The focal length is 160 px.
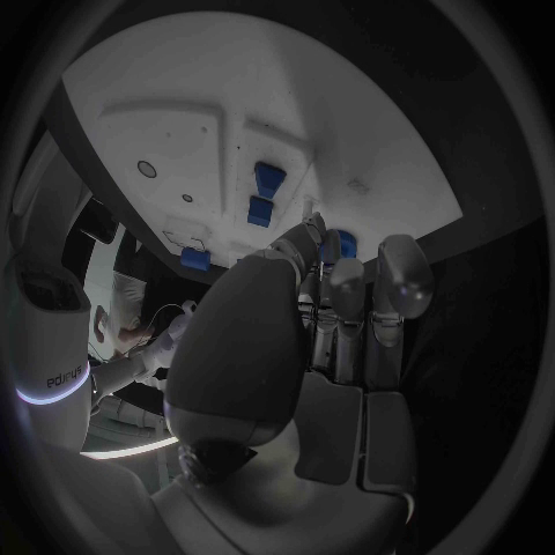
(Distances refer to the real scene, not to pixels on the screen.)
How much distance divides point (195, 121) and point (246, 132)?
1.41 inches

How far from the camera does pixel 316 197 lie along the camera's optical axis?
0.451 ft

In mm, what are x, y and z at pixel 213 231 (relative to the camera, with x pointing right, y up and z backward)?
(-105, 58, -232)

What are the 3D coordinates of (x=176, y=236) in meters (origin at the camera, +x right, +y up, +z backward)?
(-0.165, 0.053, -0.217)

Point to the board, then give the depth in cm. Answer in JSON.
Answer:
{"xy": [231, 126], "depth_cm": 8.8}

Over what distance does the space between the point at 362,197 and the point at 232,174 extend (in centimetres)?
11.8

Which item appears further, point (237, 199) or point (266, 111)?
point (237, 199)

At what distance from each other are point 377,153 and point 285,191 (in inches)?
3.06

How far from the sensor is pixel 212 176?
0.396ft

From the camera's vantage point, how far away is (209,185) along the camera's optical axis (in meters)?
0.131

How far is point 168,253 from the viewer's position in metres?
0.414

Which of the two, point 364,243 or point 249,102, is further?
point 364,243

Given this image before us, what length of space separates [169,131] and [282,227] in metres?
0.145

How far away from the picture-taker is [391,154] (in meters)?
0.082

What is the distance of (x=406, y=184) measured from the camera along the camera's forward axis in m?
0.097

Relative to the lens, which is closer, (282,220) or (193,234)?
(282,220)

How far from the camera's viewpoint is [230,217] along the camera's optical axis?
0.630ft

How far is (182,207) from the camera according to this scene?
16.7cm
